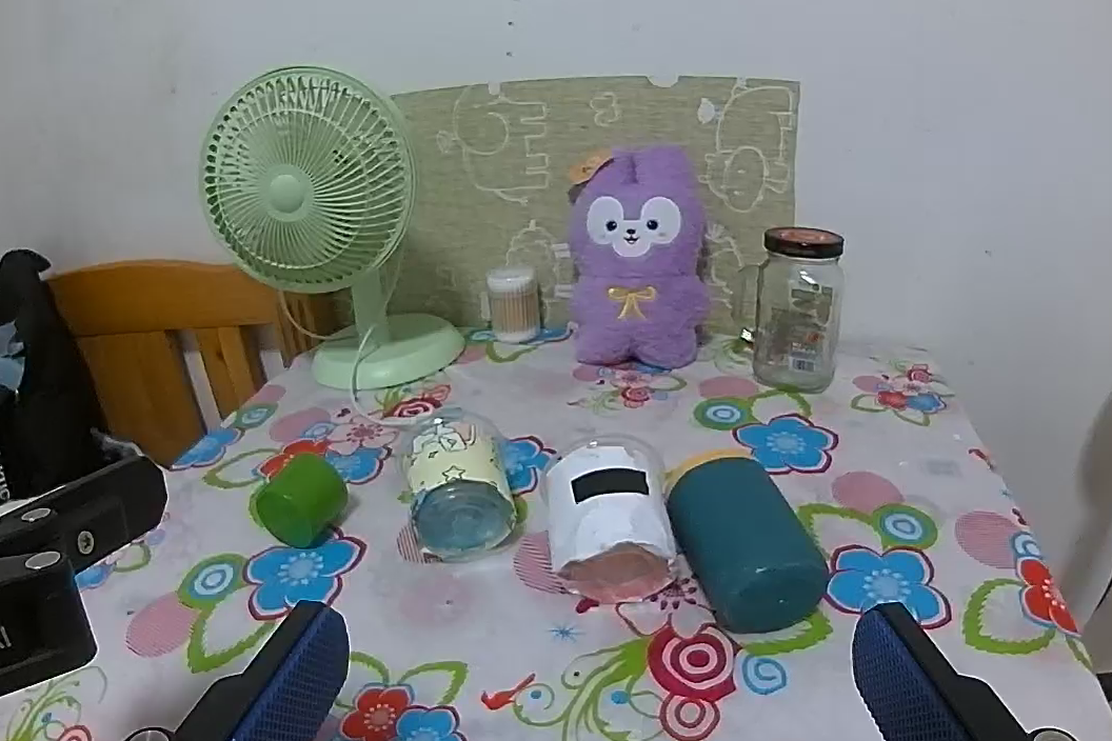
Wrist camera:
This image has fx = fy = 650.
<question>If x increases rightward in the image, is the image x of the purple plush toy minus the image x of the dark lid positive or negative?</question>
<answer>negative</answer>
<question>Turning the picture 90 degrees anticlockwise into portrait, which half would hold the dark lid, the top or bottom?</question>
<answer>top</answer>
